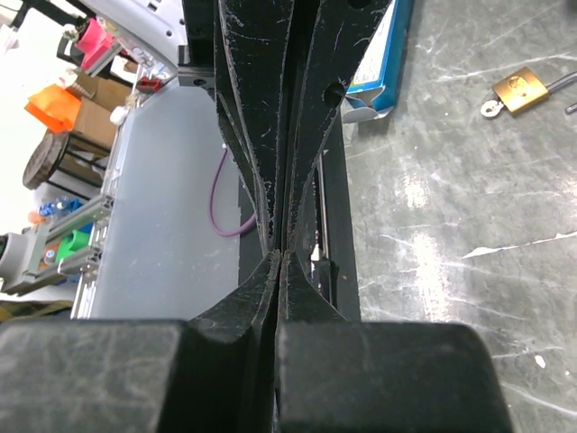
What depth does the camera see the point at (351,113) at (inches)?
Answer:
15.2 in
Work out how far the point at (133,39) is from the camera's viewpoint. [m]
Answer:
0.628 m
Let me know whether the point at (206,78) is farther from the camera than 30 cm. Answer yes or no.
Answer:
no
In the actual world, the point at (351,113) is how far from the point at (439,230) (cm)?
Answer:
15.8 cm
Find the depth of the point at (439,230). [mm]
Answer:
321 mm
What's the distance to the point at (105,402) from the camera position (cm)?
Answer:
2.9 cm
